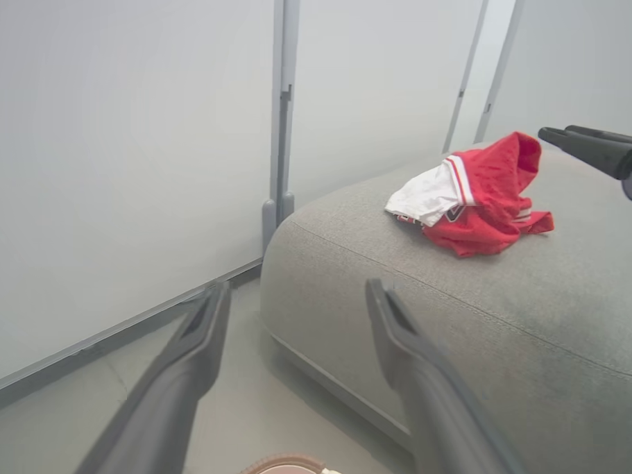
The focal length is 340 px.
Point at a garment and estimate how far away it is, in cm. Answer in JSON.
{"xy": [490, 216], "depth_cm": 39.3}
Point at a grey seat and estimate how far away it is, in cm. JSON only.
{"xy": [546, 316], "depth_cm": 35.0}
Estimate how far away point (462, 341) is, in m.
0.376
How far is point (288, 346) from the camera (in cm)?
59.0
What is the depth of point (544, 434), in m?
0.334
